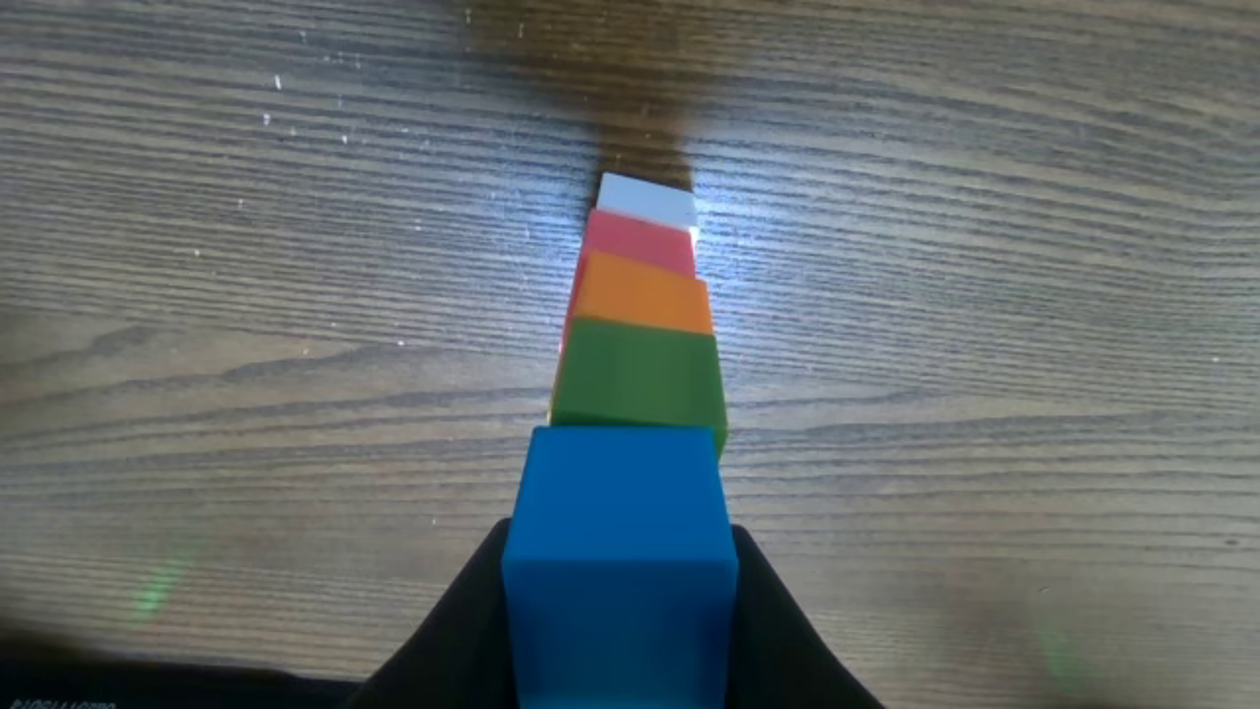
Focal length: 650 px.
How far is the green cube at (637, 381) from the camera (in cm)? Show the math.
Physical size: about 2.7 cm
Edges: (559, 367), (722, 396)
Size in pixels = sqrt((722 - 559)^2 + (396 - 367)^2) = 166 px
Distance from the camera = focal length * physical size / size in pixels = 650 * 2.7 / 166 = 10.6 cm
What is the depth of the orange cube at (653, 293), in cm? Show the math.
Physical size: about 2.5 cm
Edges: (581, 284), (708, 300)
Size in pixels = sqrt((708 - 581)^2 + (300 - 284)^2) = 128 px
Distance from the camera = focal length * physical size / size in pixels = 650 * 2.5 / 128 = 12.7 cm
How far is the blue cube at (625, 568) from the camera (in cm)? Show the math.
Physical size: about 2.8 cm
Edges: (503, 568), (737, 568)
Size in pixels = 737 - 503 = 234 px
Distance from the camera = focal length * physical size / size in pixels = 650 * 2.8 / 234 = 7.8 cm
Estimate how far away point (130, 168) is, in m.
0.179
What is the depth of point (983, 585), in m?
0.265
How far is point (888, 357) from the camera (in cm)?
20.7
